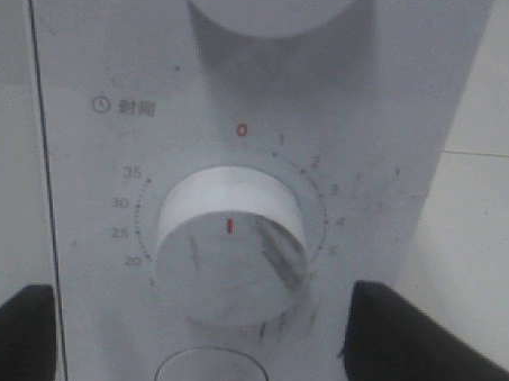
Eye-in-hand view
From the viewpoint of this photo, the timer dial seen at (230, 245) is 0.13 m away.
